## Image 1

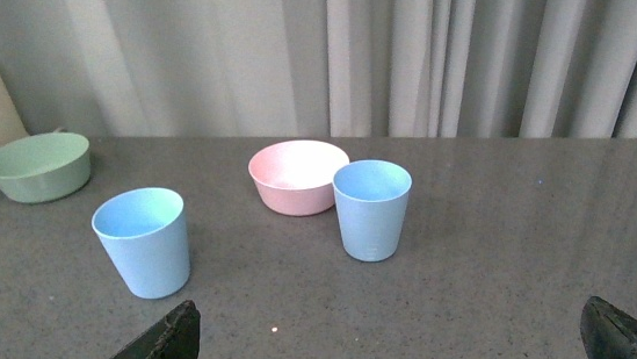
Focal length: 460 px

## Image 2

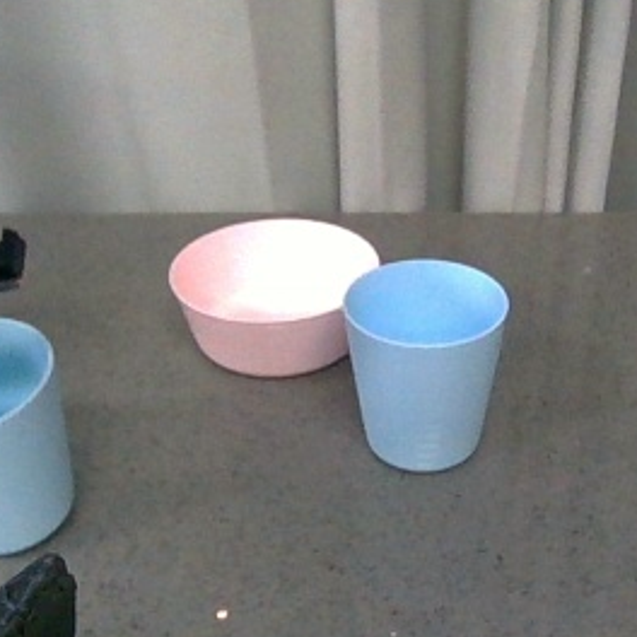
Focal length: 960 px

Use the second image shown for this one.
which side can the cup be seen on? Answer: Right.
